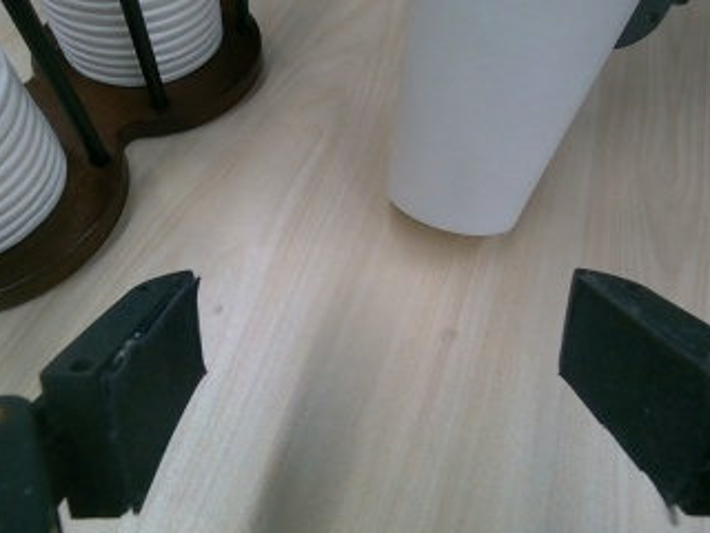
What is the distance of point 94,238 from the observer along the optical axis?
0.175m

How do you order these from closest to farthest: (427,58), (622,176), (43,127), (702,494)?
1. (702,494)
2. (427,58)
3. (43,127)
4. (622,176)

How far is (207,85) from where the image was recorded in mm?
216

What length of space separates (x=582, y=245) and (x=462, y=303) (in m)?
0.062

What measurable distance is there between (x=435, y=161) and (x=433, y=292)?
52mm

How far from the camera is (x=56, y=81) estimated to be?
0.154 metres

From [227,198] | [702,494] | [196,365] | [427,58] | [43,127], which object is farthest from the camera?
[227,198]

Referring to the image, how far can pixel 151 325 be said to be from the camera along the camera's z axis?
75mm

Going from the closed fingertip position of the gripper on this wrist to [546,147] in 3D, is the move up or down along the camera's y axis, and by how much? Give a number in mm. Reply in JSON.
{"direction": "up", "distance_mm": 45}

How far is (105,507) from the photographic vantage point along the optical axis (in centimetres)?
6.6

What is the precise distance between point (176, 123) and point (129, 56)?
3.2cm

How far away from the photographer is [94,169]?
18.6 centimetres

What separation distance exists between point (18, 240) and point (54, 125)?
0.190 feet

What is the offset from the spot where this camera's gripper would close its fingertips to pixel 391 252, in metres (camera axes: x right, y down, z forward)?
(0.009, -0.012, 0.081)

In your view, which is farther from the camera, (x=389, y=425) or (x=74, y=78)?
(x=74, y=78)

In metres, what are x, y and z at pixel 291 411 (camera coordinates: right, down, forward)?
(-0.021, 0.048, 0.157)

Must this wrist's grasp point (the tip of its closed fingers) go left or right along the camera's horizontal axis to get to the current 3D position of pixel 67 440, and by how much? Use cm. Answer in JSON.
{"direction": "left", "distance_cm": 4.5}

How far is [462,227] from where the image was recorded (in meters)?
0.177

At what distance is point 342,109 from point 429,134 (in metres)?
0.089

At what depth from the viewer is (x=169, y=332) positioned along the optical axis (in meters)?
0.081

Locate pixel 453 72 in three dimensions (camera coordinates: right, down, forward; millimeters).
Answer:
(28, -55, 137)

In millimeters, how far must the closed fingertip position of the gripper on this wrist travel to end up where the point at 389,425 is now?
65

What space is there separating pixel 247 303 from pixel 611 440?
0.134 metres

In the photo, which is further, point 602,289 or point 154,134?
point 154,134

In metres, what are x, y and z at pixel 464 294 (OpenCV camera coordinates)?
(0.042, 0.011, 0.187)

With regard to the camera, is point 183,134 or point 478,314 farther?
point 183,134

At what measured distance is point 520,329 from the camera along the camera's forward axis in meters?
0.181
